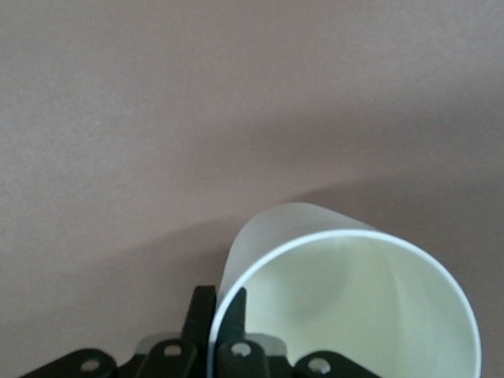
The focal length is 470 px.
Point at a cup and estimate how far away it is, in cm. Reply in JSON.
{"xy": [361, 324], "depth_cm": 19.3}
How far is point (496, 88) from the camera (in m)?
0.260
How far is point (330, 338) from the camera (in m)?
0.200
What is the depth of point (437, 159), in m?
0.258
